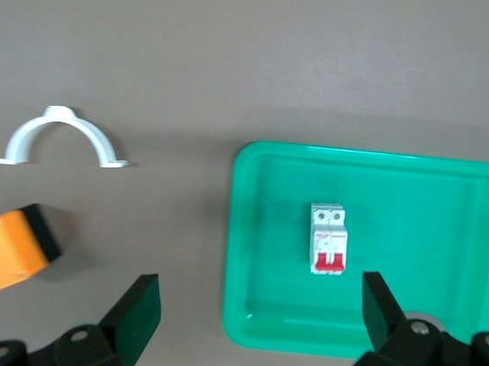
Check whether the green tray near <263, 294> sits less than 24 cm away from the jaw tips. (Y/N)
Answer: N.
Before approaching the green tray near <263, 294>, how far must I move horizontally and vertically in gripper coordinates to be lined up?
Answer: Left: 1.4 cm and down: 15.8 cm.
